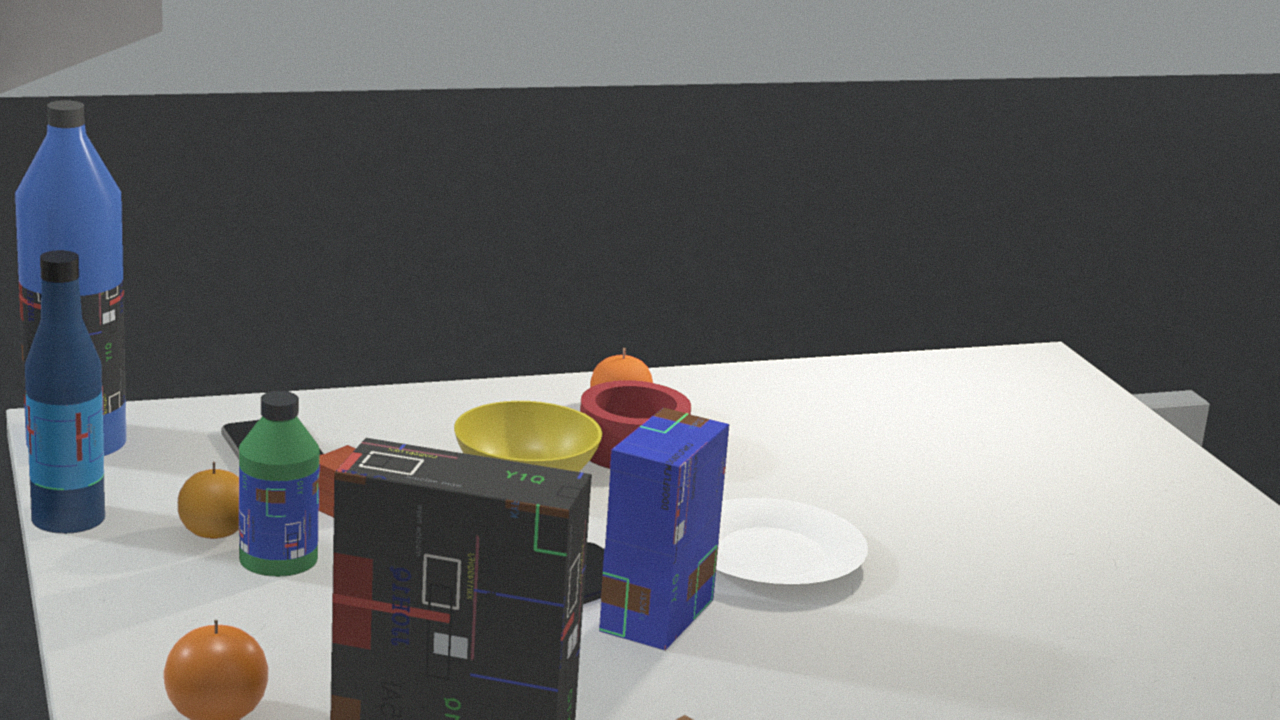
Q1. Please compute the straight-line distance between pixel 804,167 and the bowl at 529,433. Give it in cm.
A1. 401cm

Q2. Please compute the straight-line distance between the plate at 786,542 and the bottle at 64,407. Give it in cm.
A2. 61cm

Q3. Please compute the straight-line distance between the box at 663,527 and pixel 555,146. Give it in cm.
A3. 436cm

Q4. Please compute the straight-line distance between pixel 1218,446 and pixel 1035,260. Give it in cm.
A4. 110cm

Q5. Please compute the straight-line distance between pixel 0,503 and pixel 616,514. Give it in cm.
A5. 232cm

